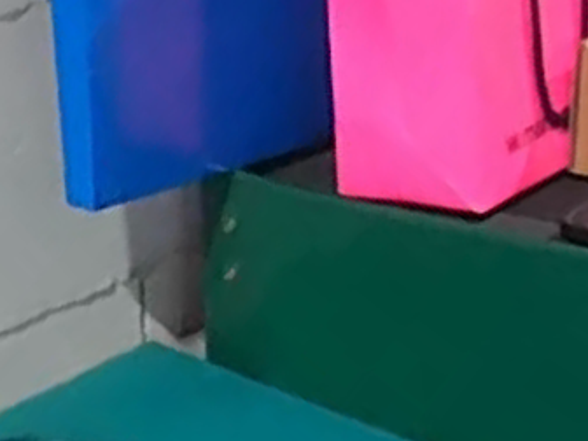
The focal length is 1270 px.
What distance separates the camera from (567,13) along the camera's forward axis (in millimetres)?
837

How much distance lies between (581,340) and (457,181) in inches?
4.60

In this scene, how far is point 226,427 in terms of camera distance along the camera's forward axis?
797 mm

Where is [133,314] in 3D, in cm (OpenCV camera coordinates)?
(-11.7, 6.9, 92.8)

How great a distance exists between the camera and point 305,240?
832mm

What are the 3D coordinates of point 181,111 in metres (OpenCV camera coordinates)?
(-0.077, -0.075, 0.862)

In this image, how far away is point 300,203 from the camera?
2.674ft

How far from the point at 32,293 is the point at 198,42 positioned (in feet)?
0.66

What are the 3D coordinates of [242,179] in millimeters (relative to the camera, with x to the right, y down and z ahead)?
(-34, -27, 828)

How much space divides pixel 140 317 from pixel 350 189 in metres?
0.21

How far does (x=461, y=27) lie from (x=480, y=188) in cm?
9.8

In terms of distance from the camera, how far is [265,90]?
0.85 meters

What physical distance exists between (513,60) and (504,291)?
0.468 feet

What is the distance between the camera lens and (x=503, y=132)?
2.577 ft

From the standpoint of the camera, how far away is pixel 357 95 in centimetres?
78.6

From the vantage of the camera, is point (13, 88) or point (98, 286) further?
point (98, 286)

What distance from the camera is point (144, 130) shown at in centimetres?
86.7

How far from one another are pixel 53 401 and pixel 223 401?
0.11m

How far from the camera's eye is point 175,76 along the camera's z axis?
0.85 m
